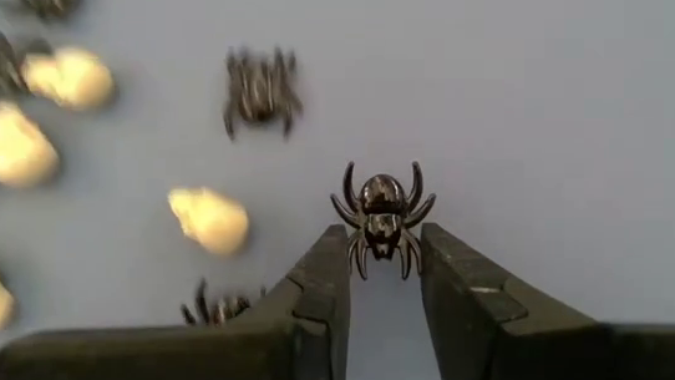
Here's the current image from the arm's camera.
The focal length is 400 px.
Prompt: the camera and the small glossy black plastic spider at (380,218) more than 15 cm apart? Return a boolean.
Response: False

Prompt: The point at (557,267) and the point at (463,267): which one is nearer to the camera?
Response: The point at (463,267)

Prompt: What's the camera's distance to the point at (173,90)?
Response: Approximately 13.4 cm

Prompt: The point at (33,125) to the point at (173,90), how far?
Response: Approximately 4.3 cm

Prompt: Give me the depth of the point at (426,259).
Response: Approximately 9.2 cm

